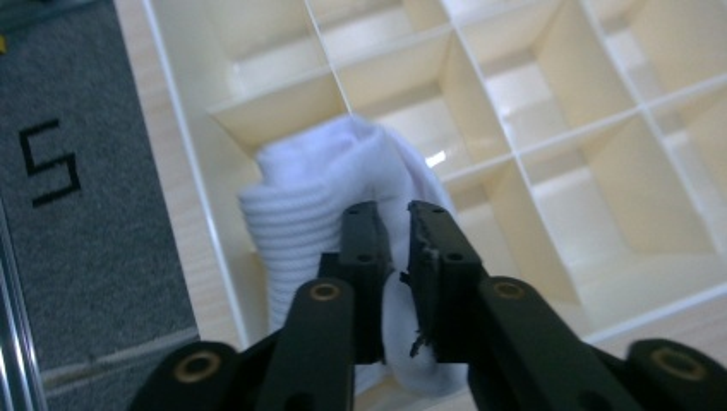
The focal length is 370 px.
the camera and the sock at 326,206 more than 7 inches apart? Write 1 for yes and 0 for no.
0
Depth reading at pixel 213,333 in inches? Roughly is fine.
8 inches
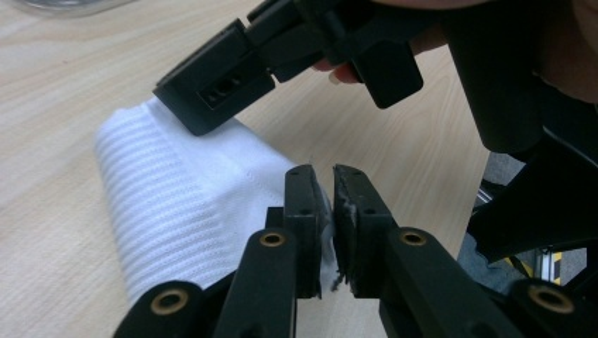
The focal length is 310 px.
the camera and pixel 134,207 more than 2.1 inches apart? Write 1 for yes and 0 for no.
1
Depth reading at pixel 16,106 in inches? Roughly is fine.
5 inches
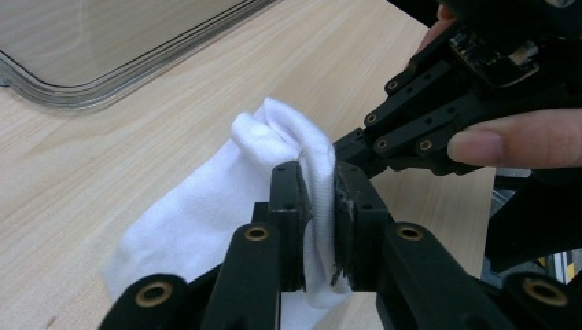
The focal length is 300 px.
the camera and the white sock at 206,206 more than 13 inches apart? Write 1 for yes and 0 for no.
0
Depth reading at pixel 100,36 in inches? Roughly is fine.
8 inches
